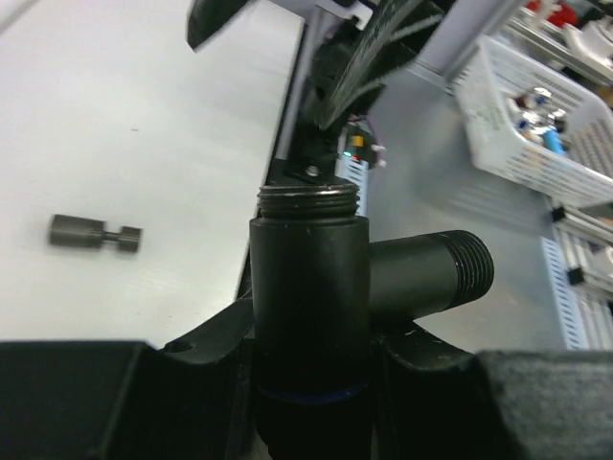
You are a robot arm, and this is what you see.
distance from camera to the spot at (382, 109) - 62.1 cm
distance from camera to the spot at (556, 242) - 64.5 cm
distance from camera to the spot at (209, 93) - 48.6 cm
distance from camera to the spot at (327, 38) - 41.1 cm
